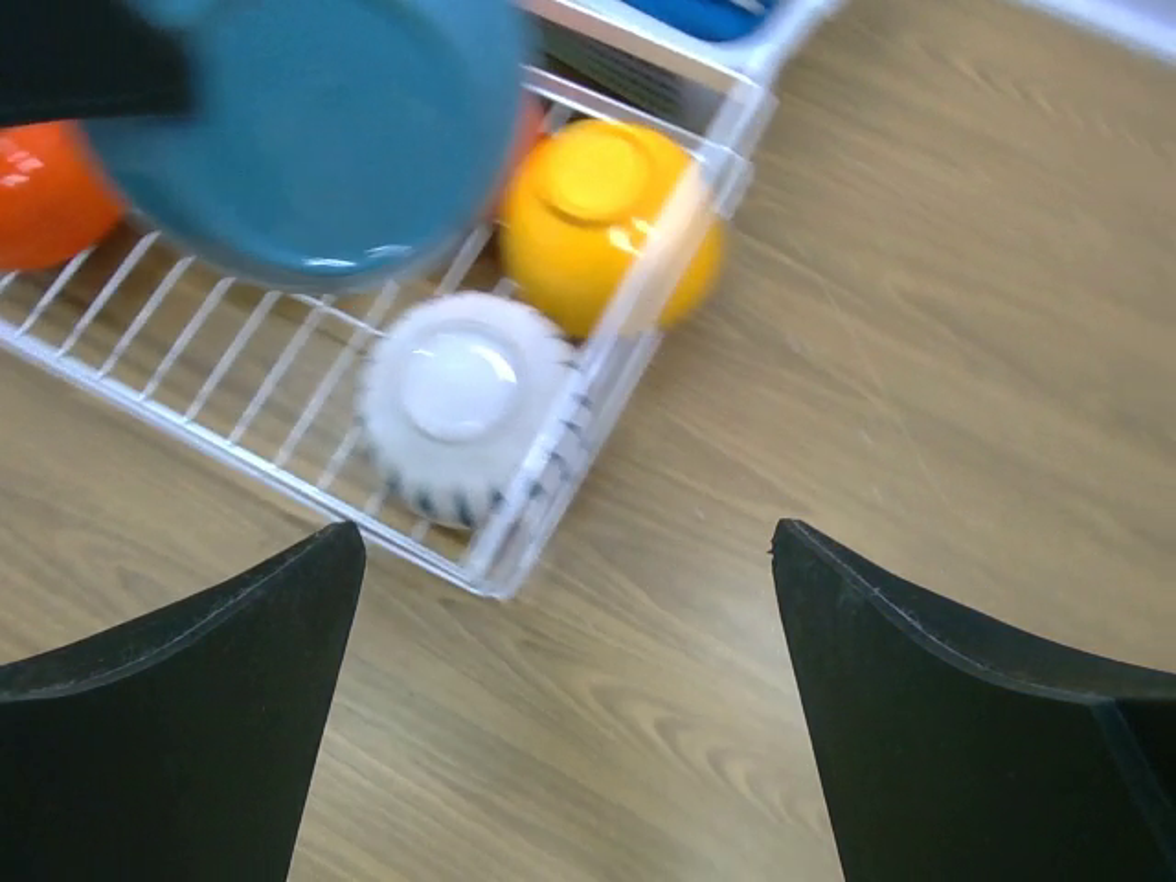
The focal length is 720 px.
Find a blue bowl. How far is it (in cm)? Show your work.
Pixel: (340, 147)
Endpoints: (92, 146), (511, 146)
Apparent size = 511 − 92 = 419 px
True size ≈ 9.3 cm
Depth = focal length × true size / apparent size = 720 × 9.3 / 419 = 16.0 cm
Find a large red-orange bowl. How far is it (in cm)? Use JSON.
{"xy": [59, 206], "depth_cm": 35.9}
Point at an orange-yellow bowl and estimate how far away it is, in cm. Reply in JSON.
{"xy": [590, 192], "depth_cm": 31.7}
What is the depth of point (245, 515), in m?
0.390
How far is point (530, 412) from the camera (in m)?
0.306
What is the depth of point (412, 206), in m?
0.179
